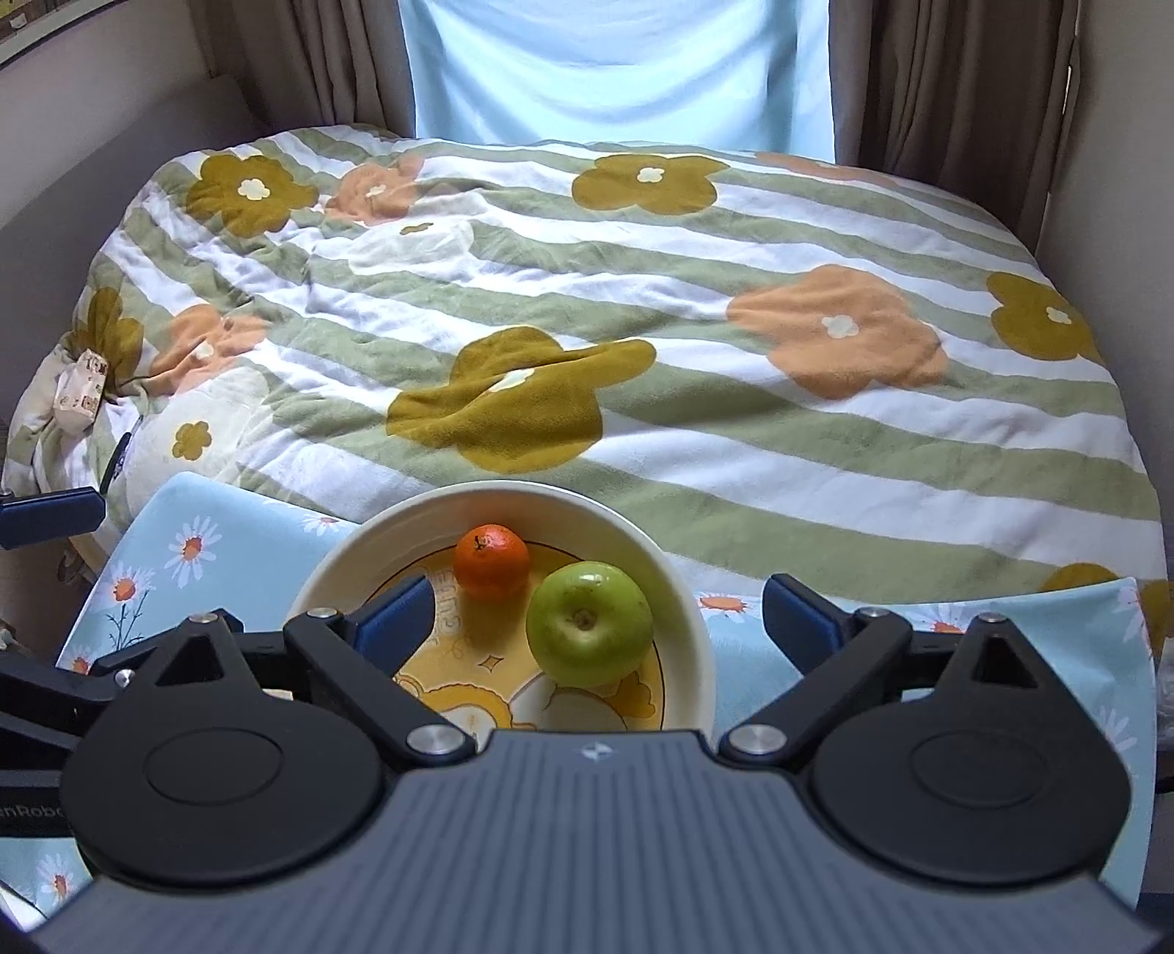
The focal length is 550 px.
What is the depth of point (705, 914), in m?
0.033
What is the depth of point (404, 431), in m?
0.569
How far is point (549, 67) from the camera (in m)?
1.128
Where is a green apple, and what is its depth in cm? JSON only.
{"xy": [588, 617], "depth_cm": 20.1}
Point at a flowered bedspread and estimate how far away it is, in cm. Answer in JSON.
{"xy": [821, 372], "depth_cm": 56.5}
